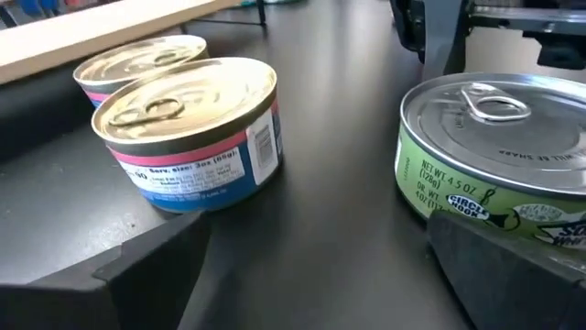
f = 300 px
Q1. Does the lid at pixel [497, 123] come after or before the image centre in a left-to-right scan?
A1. after

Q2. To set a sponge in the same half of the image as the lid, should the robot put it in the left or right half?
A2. right

